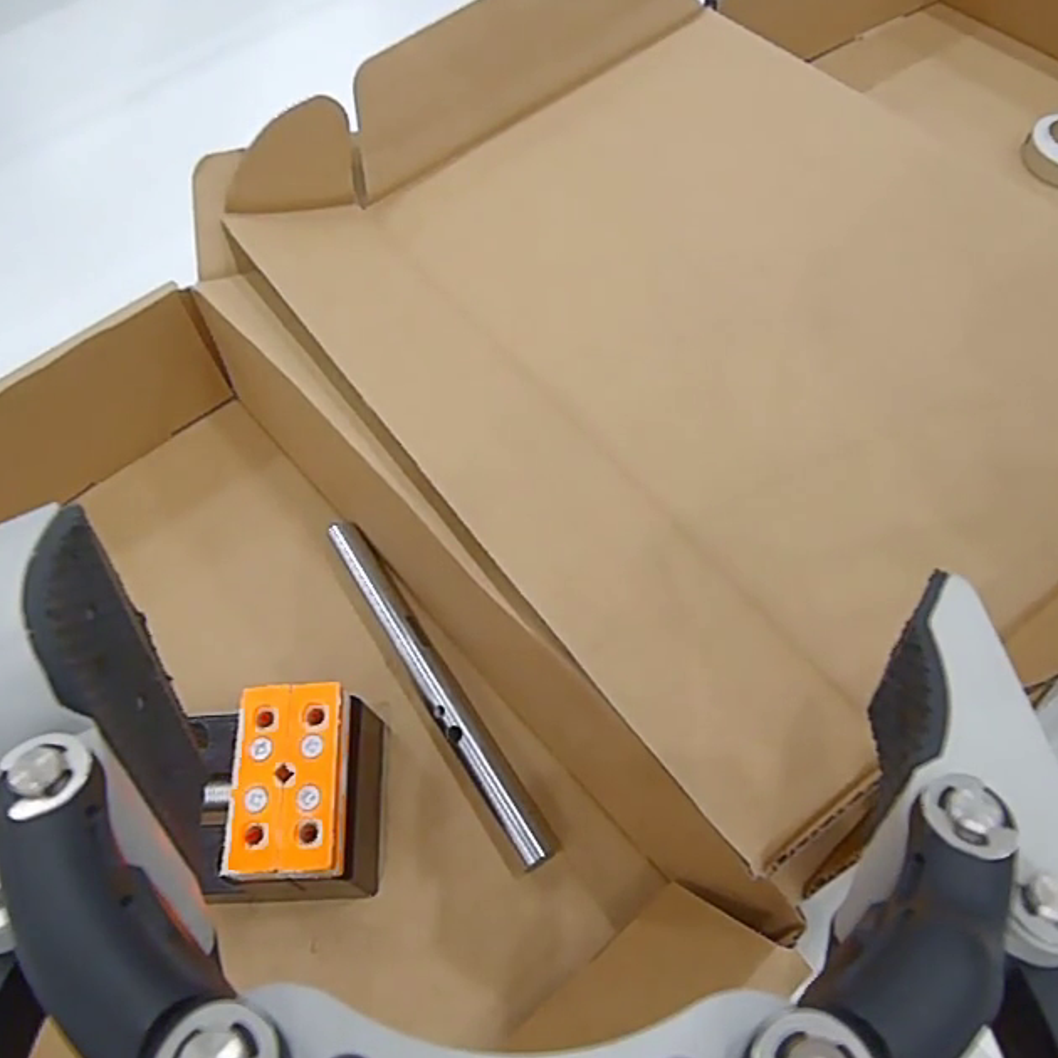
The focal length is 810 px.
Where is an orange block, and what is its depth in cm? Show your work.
Location: (288, 825)
Edges: (285, 877), (291, 686)
Apparent size = √((291 − 285)² + (877 − 686)²) = 191 px
Real size ≈ 5.5 cm
Depth = focal length × real size / apparent size = 810 × 5.5 / 191 = 23.3 cm
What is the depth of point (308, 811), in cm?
23.3
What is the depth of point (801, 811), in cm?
20.4
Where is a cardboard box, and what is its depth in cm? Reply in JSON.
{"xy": [719, 314], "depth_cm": 30.5}
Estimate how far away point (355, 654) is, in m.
0.309
